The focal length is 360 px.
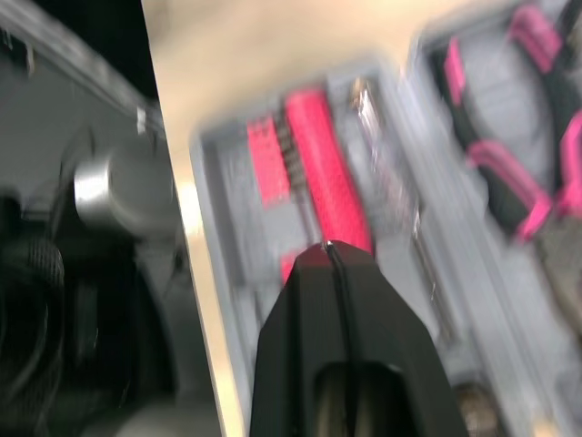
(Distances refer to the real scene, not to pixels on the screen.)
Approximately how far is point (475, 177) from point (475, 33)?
0.08m

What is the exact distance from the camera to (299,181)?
0.19 m

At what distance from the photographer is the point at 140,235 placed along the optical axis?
0.33 metres

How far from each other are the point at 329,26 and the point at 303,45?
1.9 cm

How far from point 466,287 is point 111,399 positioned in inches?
11.16

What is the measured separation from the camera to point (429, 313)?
15.8cm

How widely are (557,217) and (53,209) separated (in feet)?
1.15

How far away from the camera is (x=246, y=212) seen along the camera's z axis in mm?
204

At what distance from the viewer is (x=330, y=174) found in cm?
18.1

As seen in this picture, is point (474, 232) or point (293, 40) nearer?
point (474, 232)

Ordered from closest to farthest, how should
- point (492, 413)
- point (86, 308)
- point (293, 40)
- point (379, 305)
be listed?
point (379, 305)
point (492, 413)
point (293, 40)
point (86, 308)

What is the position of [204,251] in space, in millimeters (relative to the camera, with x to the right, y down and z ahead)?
(-52, 19, 214)

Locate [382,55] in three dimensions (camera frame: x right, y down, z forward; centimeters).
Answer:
(5.3, -9.5, 20.6)

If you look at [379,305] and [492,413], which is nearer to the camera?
[379,305]

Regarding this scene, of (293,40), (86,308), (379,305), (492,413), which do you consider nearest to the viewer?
(379,305)

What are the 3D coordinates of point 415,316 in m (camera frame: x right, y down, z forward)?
(0.023, 0.018, 0.064)

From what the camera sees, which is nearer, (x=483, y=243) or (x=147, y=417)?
(x=483, y=243)

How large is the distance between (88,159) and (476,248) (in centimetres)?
32.5

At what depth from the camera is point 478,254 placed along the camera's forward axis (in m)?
0.15

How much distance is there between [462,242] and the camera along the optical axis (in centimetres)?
15.7

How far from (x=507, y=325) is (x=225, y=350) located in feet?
0.46

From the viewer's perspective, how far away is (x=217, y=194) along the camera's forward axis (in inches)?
7.98

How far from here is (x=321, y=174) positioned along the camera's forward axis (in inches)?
7.20
